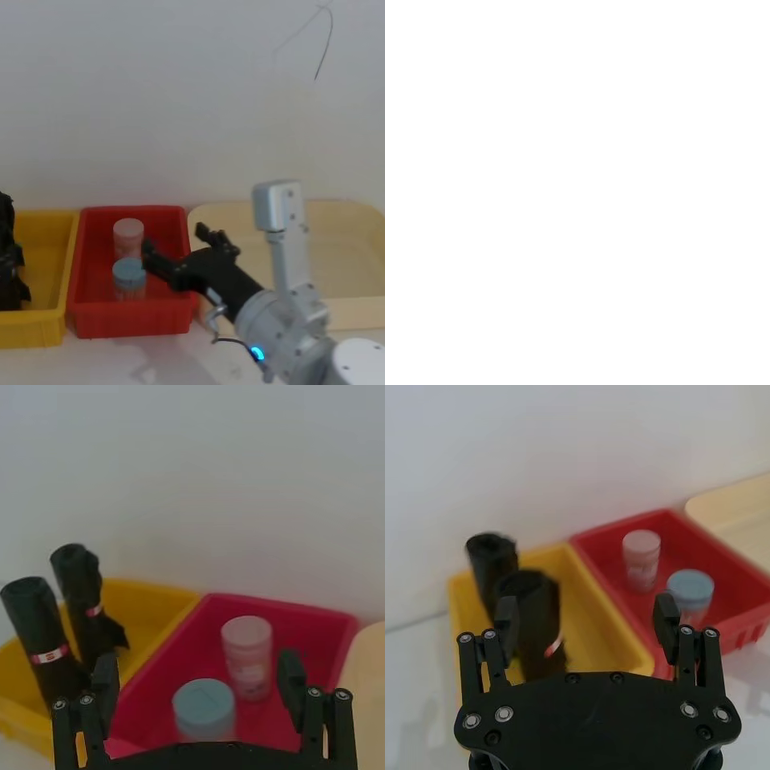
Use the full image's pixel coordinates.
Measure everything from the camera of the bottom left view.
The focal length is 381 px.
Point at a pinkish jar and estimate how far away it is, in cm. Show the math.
Position in the image: (247, 655)
Edges: (246, 616), (246, 699)
Apparent span = 699 - 616 = 83 px
Real span ≈ 8.8 cm
Distance = focal length · real span / apparent span = 381 · 8.8 / 83 = 40.4 cm
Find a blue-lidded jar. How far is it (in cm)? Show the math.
Position in the image: (202, 705)
Edges: (174, 709), (233, 709)
Apparent span = 233 - 174 = 59 px
Real span ≈ 4.7 cm
Distance = focal length · real span / apparent span = 381 · 4.7 / 59 = 30.4 cm
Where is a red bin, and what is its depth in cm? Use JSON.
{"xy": [325, 623], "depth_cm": 41.5}
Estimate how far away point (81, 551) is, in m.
0.423
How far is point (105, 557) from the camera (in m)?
0.572
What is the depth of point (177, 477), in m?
0.451
